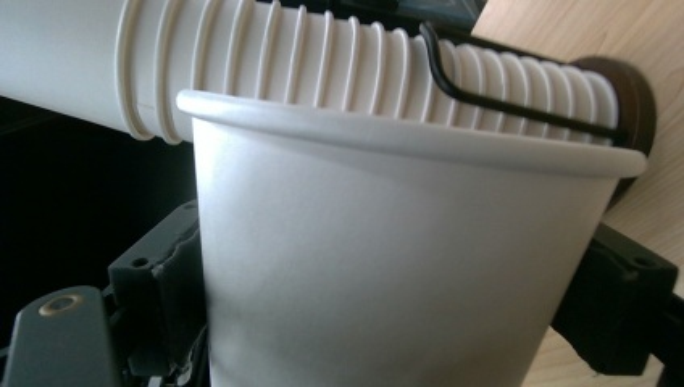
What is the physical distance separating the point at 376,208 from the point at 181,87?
14.8 centimetres

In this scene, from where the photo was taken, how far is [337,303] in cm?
6.0

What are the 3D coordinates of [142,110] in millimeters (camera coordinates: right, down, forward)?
(-98, -41, 172)

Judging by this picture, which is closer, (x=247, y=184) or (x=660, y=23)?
(x=247, y=184)

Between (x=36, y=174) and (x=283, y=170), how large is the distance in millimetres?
1649

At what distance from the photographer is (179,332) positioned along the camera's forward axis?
7.0cm

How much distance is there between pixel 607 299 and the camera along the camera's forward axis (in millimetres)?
68

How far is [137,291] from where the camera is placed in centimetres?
6.3

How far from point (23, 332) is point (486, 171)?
0.236 ft

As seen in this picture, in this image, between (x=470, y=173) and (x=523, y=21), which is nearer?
(x=470, y=173)

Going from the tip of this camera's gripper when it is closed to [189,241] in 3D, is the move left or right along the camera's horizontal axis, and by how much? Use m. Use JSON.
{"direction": "left", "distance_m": 0.040}

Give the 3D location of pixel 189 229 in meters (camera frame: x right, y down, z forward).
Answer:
(-0.033, 0.008, 0.076)

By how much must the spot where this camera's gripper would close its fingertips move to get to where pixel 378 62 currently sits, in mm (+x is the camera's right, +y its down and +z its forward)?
(10, -72, 63)

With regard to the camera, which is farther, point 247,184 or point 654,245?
point 654,245

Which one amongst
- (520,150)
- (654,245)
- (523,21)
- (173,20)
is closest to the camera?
(520,150)

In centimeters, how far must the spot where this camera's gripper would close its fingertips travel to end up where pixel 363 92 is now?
8.3

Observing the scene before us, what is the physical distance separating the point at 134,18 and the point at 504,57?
7.58 inches

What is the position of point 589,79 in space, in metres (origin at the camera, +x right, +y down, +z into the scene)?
(0.146, -0.067, 0.204)

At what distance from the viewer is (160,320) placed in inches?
2.54

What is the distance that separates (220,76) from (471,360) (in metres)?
0.155

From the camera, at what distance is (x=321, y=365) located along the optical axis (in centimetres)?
6.5

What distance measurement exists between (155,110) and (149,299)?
0.135 meters

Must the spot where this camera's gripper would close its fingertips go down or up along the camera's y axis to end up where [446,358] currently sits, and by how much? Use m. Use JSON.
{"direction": "down", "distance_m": 0.024}

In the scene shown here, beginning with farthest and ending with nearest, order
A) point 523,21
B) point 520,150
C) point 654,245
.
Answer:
point 523,21 > point 654,245 > point 520,150

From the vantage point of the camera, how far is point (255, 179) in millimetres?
56

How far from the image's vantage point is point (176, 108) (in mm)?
170

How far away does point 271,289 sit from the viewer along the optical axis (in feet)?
0.204
